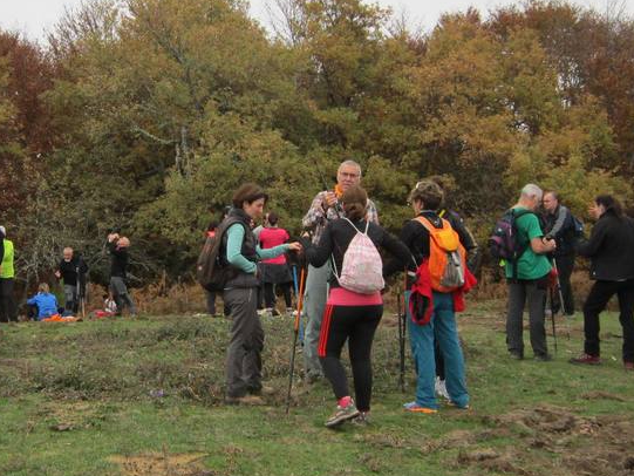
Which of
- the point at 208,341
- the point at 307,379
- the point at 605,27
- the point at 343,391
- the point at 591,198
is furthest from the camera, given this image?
the point at 605,27

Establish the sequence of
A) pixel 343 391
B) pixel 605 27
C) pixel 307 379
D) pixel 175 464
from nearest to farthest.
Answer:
pixel 175 464, pixel 343 391, pixel 307 379, pixel 605 27

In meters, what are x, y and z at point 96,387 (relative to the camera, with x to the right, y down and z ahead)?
(-2.11, 1.44, 8.46)

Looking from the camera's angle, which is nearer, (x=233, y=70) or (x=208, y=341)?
(x=208, y=341)

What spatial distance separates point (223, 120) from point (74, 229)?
6.13 m

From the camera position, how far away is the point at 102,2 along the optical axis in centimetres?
3773

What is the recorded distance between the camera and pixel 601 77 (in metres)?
36.2

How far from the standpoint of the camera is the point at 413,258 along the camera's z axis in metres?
7.59

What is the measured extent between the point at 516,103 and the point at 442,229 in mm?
27636

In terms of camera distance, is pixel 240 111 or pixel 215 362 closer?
pixel 215 362

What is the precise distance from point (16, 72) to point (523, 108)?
19812 mm

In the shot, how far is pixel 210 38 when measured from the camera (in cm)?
3021

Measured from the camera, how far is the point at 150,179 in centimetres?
3077

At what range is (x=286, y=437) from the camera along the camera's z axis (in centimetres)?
678

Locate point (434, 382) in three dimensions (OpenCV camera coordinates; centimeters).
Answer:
(97, 122, 800)

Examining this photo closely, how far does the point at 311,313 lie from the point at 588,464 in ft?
11.0

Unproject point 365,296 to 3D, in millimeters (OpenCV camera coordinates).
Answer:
(346, 432, 6970)

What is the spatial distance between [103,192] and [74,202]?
3.97ft

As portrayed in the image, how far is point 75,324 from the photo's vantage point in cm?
1479

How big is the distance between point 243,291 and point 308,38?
1044 inches

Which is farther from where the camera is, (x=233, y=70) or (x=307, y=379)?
(x=233, y=70)

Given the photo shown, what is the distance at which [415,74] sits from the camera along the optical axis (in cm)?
3257

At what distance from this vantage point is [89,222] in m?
29.6
